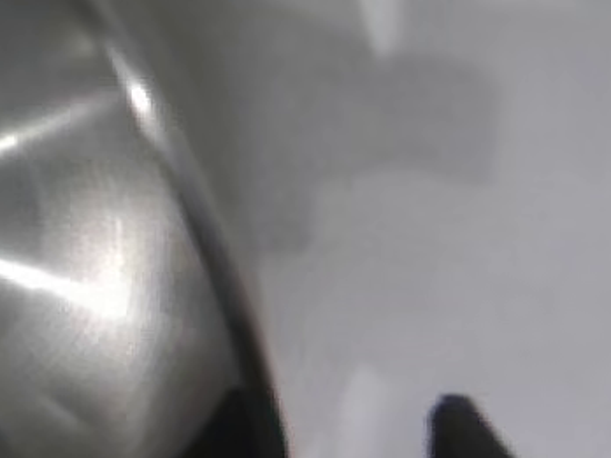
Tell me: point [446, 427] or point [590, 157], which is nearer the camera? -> point [446, 427]
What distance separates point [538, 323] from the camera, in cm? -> approx. 22.3cm
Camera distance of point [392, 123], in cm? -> approx. 21.0cm
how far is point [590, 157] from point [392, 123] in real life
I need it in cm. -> approx. 4.7cm
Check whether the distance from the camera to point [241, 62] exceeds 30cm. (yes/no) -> no
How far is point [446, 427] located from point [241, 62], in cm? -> approx. 12.2cm
